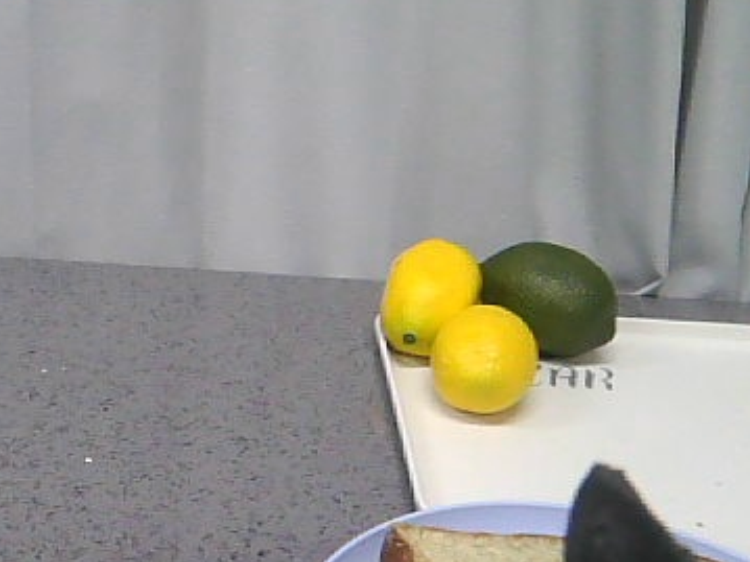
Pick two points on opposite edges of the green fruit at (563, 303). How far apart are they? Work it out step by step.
Physical span ~ 8.3 cm
Edge pixels: (504, 250), (605, 341)
Apparent span = sqrt((605 - 504)**2 + (341 - 250)**2) = 136 px
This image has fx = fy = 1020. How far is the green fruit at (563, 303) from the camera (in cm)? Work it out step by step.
Distance from the camera = focal length * physical span / apparent span = 1020 * 8.3 / 136 = 62.2 cm
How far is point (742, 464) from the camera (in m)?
0.552
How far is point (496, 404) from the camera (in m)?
0.567
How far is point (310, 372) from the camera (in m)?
0.623
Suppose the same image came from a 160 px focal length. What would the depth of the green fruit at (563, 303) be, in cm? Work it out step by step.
Distance from the camera = focal length * physical span / apparent span = 160 * 8.3 / 136 = 9.8 cm
